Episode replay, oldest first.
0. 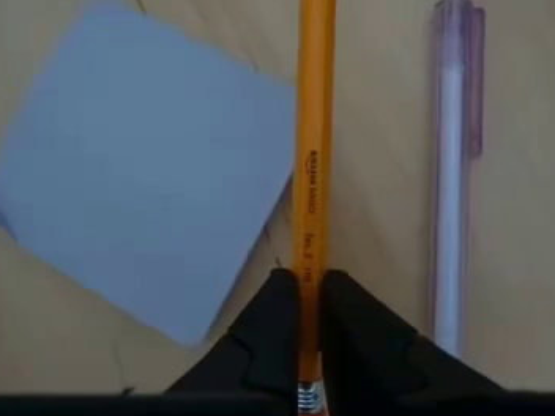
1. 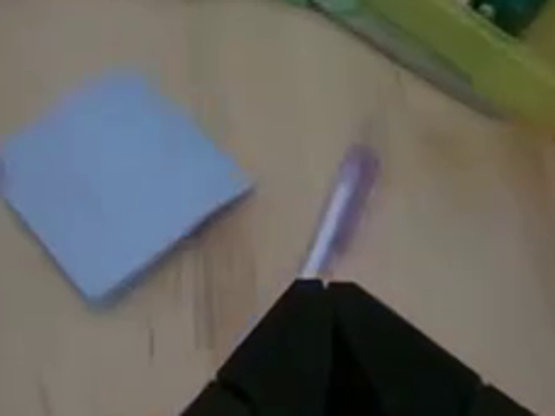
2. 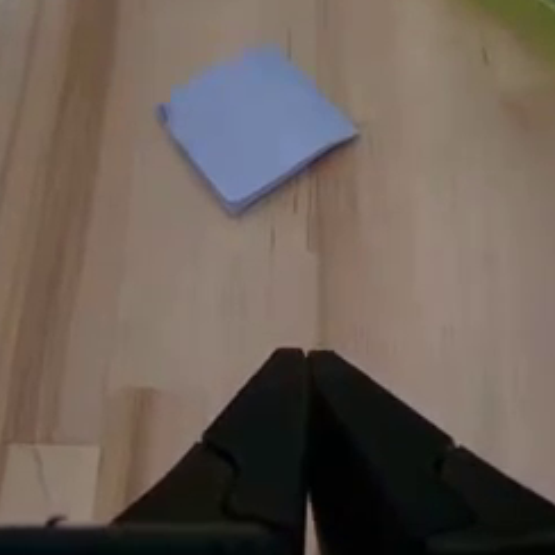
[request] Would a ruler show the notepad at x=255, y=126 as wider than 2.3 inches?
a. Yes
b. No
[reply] a.
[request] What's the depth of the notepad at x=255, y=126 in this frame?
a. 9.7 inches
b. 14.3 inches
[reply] b.
